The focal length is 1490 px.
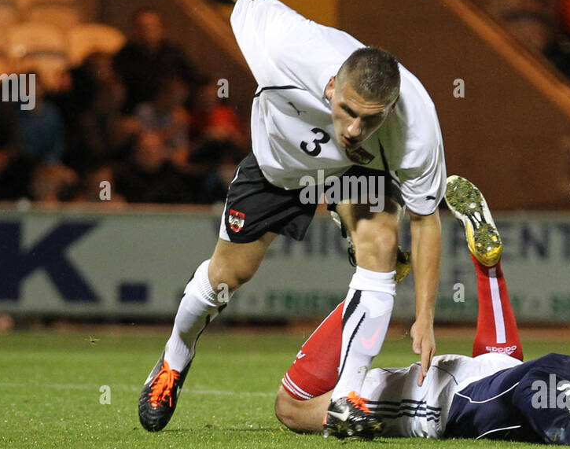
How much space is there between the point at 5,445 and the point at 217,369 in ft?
14.3

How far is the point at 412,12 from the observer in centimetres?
1547

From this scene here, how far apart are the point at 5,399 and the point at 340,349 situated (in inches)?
94.8

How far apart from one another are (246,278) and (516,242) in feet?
24.8

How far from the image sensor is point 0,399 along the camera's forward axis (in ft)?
25.5

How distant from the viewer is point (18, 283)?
1310 cm

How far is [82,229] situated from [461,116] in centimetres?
433

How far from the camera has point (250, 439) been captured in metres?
6.07

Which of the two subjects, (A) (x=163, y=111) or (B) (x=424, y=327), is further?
(A) (x=163, y=111)

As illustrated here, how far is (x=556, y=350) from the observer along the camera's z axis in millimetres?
12148

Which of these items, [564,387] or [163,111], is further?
[163,111]

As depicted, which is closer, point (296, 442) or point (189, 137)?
point (296, 442)

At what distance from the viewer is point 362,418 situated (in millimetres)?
5901

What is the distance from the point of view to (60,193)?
540 inches

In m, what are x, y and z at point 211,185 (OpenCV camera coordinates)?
(-0.67, -0.36, 13.80)

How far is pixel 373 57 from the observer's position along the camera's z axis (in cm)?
539

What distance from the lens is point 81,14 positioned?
614 inches

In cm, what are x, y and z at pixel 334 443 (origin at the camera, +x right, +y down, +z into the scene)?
(20, 87, 591)

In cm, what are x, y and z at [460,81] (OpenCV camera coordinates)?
(181, -148, 1534)

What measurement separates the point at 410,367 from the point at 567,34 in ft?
35.6

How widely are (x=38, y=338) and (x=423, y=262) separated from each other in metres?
7.50
